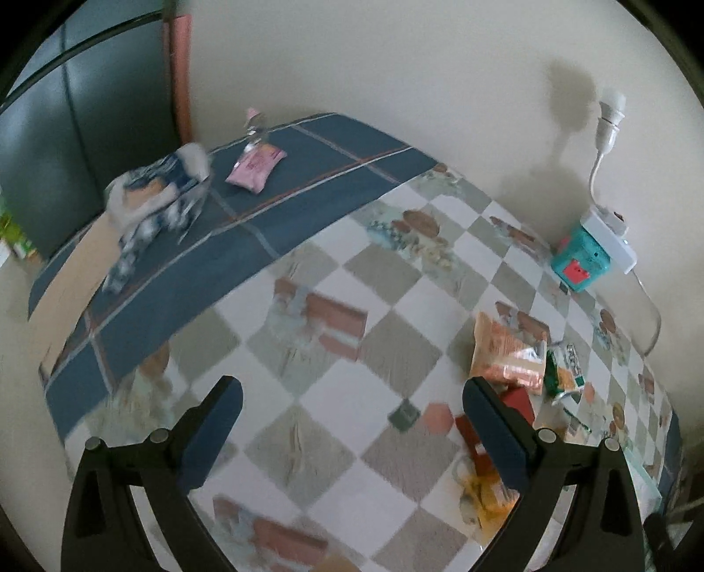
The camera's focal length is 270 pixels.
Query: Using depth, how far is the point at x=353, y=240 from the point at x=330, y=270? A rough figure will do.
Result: ~0.05 meters
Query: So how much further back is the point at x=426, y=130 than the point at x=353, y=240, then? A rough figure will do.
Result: ~0.12 meters
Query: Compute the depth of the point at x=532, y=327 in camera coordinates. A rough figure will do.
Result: ~0.27 meters
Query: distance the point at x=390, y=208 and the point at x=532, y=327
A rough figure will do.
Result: ~0.23 meters
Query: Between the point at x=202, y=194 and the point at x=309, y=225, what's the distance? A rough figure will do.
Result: ~0.14 meters
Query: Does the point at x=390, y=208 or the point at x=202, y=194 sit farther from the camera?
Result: The point at x=390, y=208
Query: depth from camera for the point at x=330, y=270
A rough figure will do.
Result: ~0.27 meters
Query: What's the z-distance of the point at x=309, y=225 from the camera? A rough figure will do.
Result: ~0.29 meters
